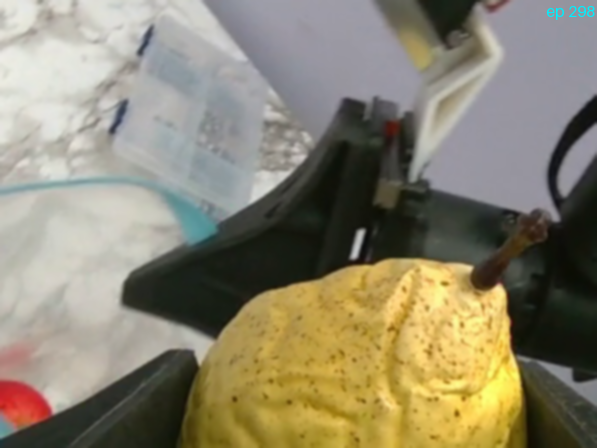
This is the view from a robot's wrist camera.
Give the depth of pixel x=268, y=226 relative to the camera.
247mm
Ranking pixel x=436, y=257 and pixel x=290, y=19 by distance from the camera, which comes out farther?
Pixel x=290, y=19
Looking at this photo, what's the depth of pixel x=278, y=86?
898mm
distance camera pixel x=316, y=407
106mm
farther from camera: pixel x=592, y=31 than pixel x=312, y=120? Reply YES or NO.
NO
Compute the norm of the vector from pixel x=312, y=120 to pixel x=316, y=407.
800mm
